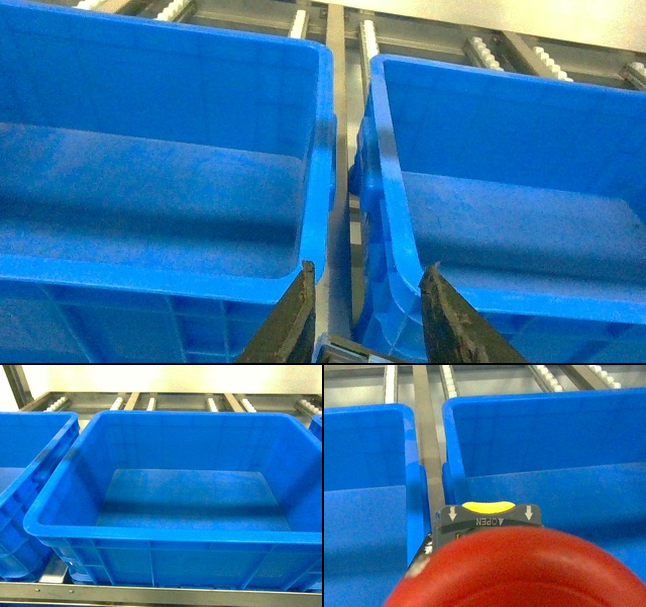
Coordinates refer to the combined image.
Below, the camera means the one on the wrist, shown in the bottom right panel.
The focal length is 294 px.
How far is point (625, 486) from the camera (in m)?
0.521
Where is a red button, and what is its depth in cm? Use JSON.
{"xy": [520, 587], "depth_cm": 6.7}
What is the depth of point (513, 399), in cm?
41.6
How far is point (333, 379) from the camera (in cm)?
96.4
